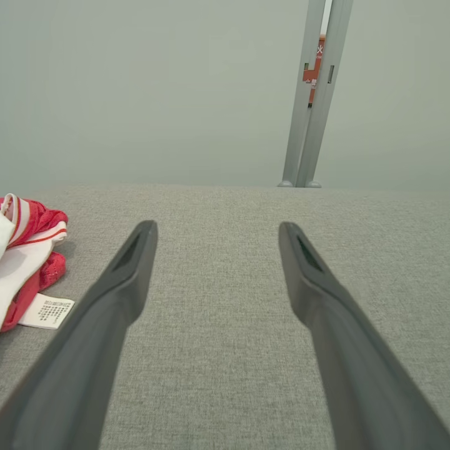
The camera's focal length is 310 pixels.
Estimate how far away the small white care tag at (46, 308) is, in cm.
24.0
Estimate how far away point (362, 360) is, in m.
0.060
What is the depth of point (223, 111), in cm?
66.1
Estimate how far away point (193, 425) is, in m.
0.169
